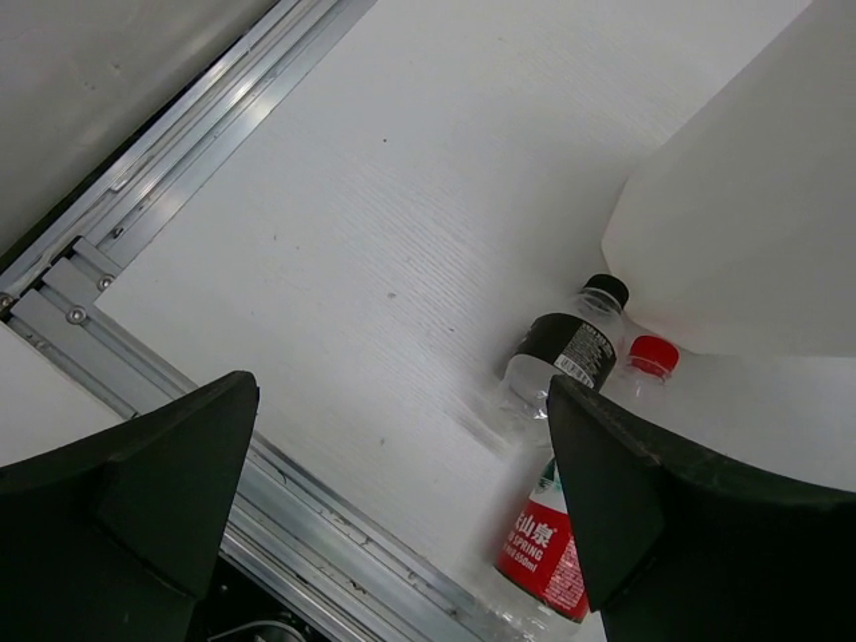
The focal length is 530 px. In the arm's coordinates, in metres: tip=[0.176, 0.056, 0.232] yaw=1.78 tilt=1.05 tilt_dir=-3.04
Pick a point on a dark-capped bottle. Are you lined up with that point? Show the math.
Dark-capped bottle: at (569, 353)
Where the gripper would land, going straight down: (353, 398)
Gap right in the image ≈ 0.131 m
Gap up in the image ≈ 0.027 m
Image right, in the arm's axes = (cos(yaw), sin(yaw)) = (cos(1.78), sin(1.78)) = (-0.208, 0.978)
Image up, in the arm's axes = (-sin(yaw), cos(yaw)) = (-0.978, -0.208)
Move = gap right * image right + gap up * image up = 0.131 * (-0.208, 0.978) + 0.027 * (-0.978, -0.208) = (-0.054, 0.123) m
New position = tip + move = (0.176, 0.056) + (-0.054, 0.123) = (0.122, 0.179) m
Distance to move = sqrt((-0.054)^2 + 0.123^2) = 0.134 m
Lined up (within 0.02 m)? 0.134 >= 0.02, so no
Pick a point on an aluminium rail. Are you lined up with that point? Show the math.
Aluminium rail: at (162, 175)
Where the gripper would land, going straight down: (353, 398)
Gap right in the image ≈ -0.144 m
Gap up in the image ≈ 0.163 m
Image right, in the arm's axes = (cos(yaw), sin(yaw)) = (cos(1.78), sin(1.78)) = (-0.208, 0.978)
Image up, in the arm's axes = (-sin(yaw), cos(yaw)) = (-0.978, -0.208)
Move = gap right * image right + gap up * image up = -0.144 * (-0.208, 0.978) + 0.163 * (-0.978, -0.208) = (-0.129, -0.175) m
New position = tip + move = (0.176, 0.056) + (-0.129, -0.175) = (0.047, -0.119) m
Distance to move = sqrt((-0.129)^2 + (-0.175)^2) = 0.217 m
Lined up (within 0.02 m)? 0.217 >= 0.02, so no
